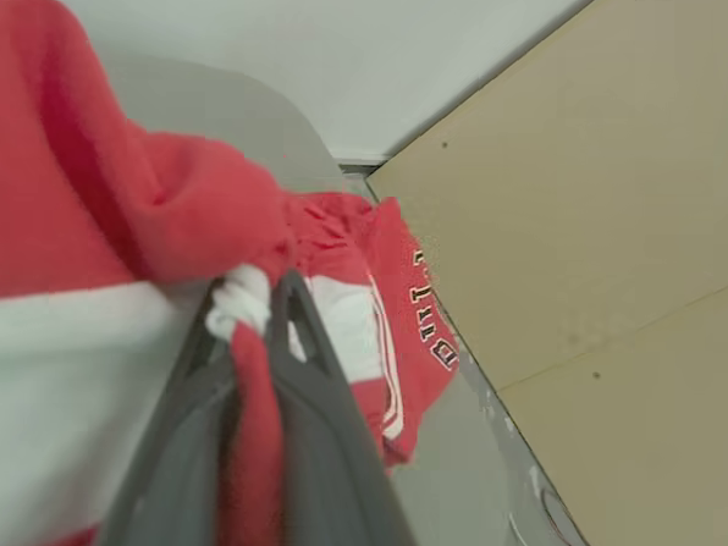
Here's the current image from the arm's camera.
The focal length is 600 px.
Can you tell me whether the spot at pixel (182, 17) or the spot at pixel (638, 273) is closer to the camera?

The spot at pixel (182, 17)

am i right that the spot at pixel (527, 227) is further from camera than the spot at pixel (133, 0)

Yep

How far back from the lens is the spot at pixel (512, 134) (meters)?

Approximately 1.168 m

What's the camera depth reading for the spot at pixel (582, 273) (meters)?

Approximately 1.133 m

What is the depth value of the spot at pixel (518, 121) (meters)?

Approximately 1.158 m

